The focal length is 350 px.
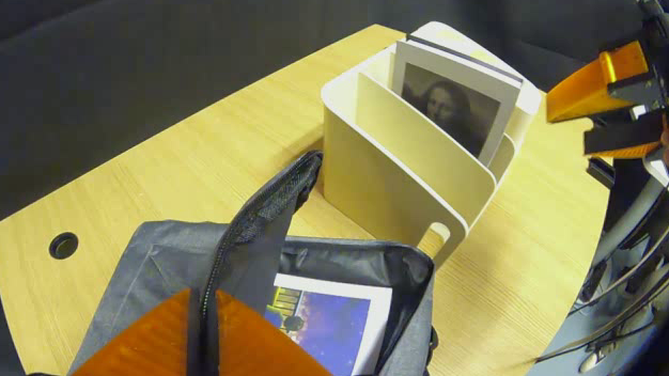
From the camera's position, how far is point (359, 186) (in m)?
0.479

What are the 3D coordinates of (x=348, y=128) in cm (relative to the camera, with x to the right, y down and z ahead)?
(2.0, -7.9, 40.9)

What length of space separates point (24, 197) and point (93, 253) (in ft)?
0.707

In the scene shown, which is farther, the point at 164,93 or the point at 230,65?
the point at 230,65

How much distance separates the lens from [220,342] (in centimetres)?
9.8

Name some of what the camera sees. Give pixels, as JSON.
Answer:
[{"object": "schoolbag", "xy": [261, 235]}]

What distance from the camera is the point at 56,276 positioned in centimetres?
40.9

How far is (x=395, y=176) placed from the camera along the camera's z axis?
0.410 m

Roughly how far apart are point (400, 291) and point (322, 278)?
0.109 meters

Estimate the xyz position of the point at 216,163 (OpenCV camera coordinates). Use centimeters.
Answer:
(-21.7, -5.0, 60.0)

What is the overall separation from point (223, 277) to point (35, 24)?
0.469 meters

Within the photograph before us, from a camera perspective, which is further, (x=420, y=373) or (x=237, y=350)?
(x=420, y=373)

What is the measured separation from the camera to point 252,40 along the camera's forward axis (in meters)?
0.665

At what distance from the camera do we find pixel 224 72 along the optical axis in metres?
0.667

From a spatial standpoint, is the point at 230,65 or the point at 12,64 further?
the point at 230,65

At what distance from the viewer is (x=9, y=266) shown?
390mm

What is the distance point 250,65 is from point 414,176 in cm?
52.2

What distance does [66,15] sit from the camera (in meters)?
0.308
